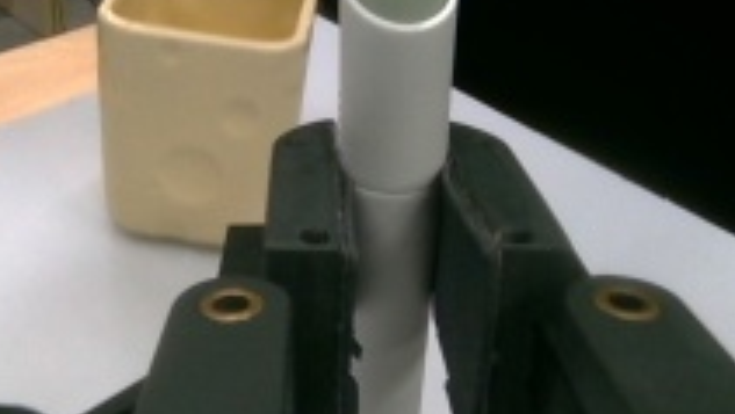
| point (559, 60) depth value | 1.159 metres. |
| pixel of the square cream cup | (203, 95) |
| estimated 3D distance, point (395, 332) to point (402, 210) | 0.020 metres. |
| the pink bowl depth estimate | Not found. |
